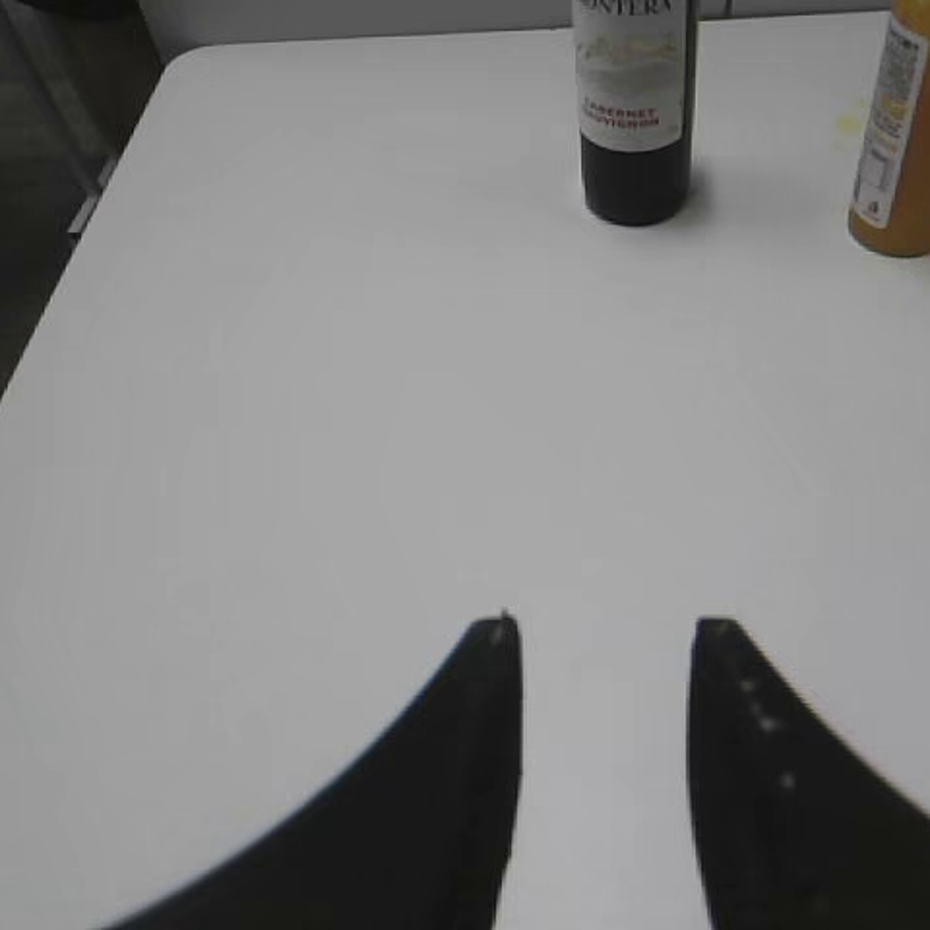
claw alignment to the dark wine bottle at 636,107 (inches) = 0.8 right, then 2.4 up
depth of the dark wine bottle at 636,107 (inches) = 18.1
the juice bottle at 925,121 distance to camera (inches) = 17.2
end effector aim correction toward the juice bottle at 925,121 (inches) = 5.9 right, then 2.2 up
